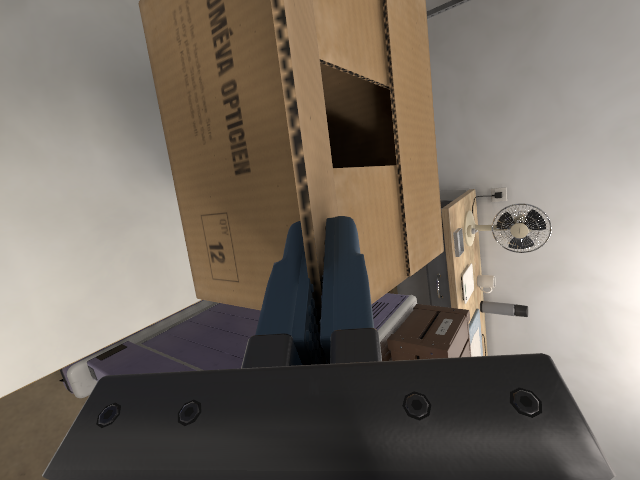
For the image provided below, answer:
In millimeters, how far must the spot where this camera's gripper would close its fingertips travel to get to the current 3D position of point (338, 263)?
34

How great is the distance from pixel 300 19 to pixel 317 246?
0.08m

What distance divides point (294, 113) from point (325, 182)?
49mm

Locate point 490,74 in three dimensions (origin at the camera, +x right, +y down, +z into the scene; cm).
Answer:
(97.1, -94.2, 183.2)

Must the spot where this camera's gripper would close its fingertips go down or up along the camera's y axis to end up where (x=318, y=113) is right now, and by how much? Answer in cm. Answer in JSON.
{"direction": "up", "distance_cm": 6.0}

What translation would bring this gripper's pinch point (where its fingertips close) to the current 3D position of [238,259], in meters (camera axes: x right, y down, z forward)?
(-0.065, 0.009, 0.113)

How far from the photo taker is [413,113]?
0.27 m

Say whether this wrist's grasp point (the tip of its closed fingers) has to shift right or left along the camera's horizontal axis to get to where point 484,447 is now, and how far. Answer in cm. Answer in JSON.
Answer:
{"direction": "right", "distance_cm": 2.2}

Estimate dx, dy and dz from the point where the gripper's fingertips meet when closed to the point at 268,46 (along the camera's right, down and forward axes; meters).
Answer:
(-0.033, -0.118, 0.055)

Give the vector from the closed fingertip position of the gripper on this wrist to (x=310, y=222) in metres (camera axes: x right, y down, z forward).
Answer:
(-0.006, -0.011, -0.038)

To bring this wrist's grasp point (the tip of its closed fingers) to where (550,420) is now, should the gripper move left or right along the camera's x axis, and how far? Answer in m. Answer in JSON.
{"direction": "right", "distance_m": 0.033}

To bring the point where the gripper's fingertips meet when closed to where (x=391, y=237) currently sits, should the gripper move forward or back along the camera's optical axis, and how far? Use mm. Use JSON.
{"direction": "forward", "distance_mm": 118}

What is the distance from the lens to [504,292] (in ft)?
6.95

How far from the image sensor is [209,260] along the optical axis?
0.27m

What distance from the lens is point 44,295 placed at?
0.44m

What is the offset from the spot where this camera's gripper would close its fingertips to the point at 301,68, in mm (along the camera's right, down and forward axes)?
(-9, -60, -30)

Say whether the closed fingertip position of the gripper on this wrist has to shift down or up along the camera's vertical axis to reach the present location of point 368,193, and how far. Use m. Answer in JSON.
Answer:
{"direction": "up", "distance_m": 0.038}

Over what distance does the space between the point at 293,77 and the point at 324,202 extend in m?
0.05

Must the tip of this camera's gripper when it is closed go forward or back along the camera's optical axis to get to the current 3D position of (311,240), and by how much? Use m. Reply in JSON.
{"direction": "back", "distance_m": 0.037}

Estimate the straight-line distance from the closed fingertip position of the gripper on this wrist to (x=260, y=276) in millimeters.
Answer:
113
